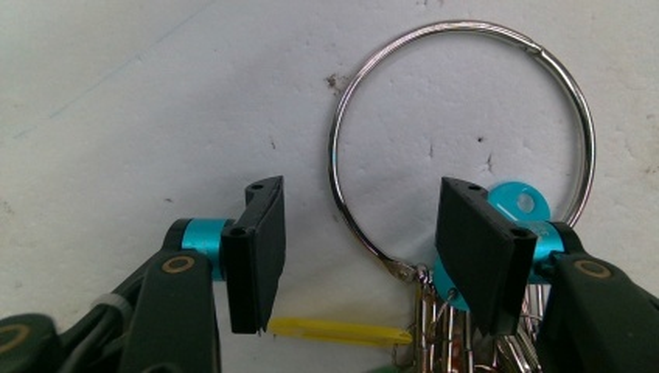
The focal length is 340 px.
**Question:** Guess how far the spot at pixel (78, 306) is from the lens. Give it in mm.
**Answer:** 114

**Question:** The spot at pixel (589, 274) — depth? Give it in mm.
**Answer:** 61

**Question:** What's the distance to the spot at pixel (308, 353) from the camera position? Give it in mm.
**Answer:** 121

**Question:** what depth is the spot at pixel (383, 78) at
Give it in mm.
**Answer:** 107

